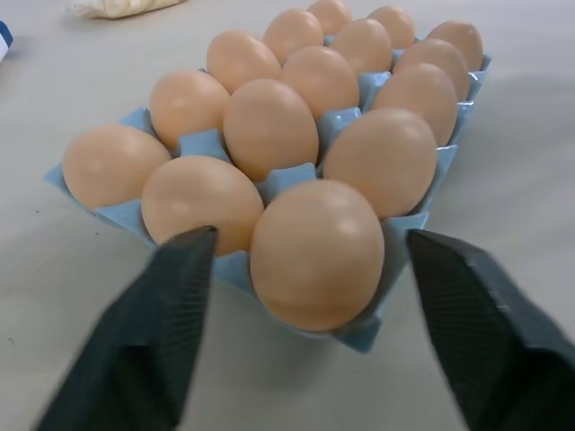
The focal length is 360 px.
From where this photo was taken, how far away is the spot at (251, 46), in centimeters?
Around 19.5 cm.
At what distance from the camera does the corner egg seen at (316, 254) appear, in centimeters?
Around 9.2 cm.
Estimate depth: the light blue egg carton seen at (204, 145). In centimeters, please.
Around 15.7 cm.
If I'm looking through this camera, how far away is the spot at (338, 13), in centimeters?
Around 24.2 cm.
Can you tell how much farther the camera is from the spot at (138, 161) than from the spot at (207, 240), in centimeters?
Around 5.5 cm.
